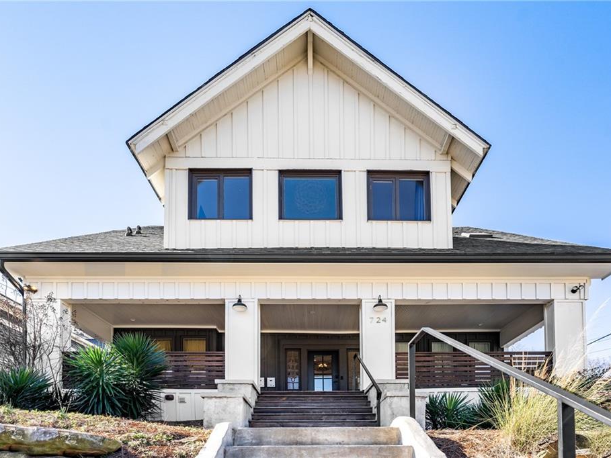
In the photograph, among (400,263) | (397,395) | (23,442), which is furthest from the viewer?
(400,263)

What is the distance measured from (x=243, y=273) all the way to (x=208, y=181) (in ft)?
6.12

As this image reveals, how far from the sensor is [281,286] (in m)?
11.5

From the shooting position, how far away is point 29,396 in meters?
9.26

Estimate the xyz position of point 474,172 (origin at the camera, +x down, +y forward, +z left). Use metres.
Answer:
(-0.98, 12.23, -2.95)

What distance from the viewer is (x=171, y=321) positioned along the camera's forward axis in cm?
1514

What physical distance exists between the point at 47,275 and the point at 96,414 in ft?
10.0

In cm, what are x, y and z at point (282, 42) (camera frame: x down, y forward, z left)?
(-307, 1157, 38)

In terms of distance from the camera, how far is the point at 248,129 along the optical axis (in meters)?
12.3

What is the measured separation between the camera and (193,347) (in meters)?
15.7

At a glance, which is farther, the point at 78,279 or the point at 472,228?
the point at 472,228

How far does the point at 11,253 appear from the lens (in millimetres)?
10632

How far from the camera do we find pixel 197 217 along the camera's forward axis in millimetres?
12006

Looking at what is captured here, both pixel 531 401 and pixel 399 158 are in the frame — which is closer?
pixel 531 401

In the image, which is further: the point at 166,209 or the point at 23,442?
the point at 166,209

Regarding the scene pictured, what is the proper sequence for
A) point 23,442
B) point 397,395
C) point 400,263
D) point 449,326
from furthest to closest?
point 449,326, point 400,263, point 397,395, point 23,442

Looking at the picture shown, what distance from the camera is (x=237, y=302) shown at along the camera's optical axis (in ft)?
37.3

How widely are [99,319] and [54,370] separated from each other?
147 inches

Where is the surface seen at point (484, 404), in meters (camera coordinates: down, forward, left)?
(2.37, 9.48, -2.41)

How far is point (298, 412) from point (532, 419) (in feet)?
15.4

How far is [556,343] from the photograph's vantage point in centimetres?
1153

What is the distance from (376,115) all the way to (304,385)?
6.88m

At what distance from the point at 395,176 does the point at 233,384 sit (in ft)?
15.5
